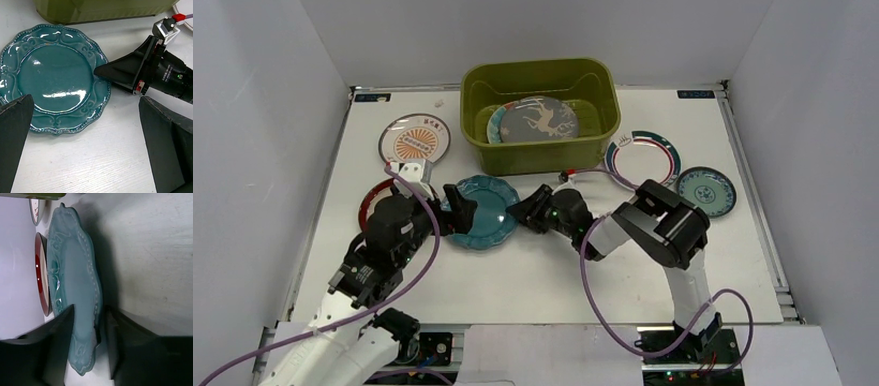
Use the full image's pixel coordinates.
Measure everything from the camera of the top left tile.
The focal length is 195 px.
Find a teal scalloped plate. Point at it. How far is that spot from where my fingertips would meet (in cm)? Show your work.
Where the fingertips would meet: pixel (85, 100), depth ≈ 14.9 cm
Teal scalloped plate: pixel (54, 76), depth ≈ 35.5 cm
Ahead = object depth - fingertip depth = 35.5 - 14.9 = 20.6 cm
Right of the fingertips ≈ -6.4 cm
Down from the fingertips ≈ -2.0 cm
Distance = sqrt(ahead^2 + right^2 + down^2) = sqrt(20.6^2 + (-6.4)^2 + (-2.0)^2) = 21.7 cm
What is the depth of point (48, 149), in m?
0.320
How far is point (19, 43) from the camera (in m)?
0.338
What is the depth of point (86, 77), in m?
0.372
